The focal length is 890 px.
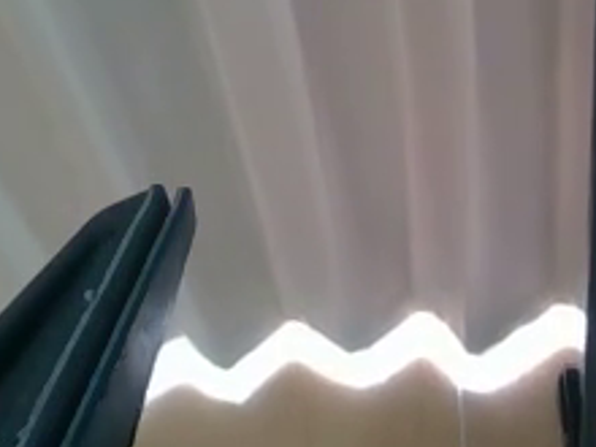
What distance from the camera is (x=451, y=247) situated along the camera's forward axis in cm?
108.8

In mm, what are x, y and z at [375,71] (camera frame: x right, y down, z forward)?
(86, -161, 935)

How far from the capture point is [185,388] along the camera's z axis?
50.46 inches

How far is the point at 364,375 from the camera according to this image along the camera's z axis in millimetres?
1220

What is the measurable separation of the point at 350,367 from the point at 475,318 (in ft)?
0.636

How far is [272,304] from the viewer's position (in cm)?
121.5

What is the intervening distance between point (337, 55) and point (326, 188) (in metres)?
0.169

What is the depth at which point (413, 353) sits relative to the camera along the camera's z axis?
47.96 inches

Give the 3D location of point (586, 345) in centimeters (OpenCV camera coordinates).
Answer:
(27.7, 11.6, 80.9)

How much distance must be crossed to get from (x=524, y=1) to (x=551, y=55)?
0.081 meters

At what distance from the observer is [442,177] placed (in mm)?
1017

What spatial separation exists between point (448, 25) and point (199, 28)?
0.834 feet

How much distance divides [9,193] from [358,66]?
43.8 cm

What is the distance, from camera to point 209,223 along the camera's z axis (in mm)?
1098

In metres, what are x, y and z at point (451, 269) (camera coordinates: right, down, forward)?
(0.200, 0.058, 1.115)

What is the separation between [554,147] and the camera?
1010 millimetres

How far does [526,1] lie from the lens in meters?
0.877
